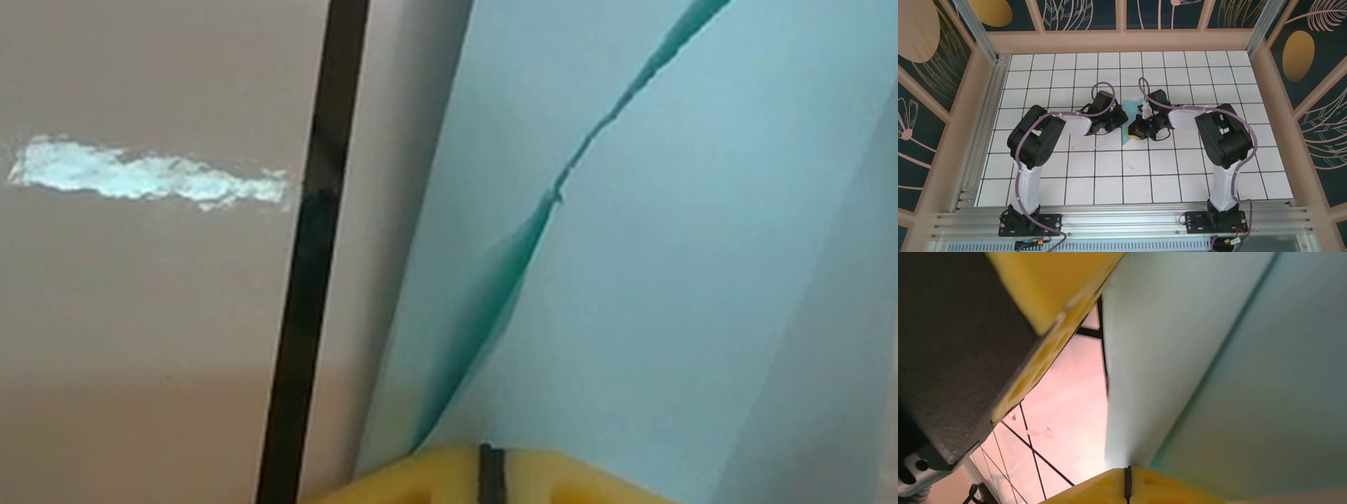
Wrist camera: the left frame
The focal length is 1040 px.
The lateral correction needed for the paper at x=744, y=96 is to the right.
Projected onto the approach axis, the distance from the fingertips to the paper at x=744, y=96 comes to 3.8 cm.
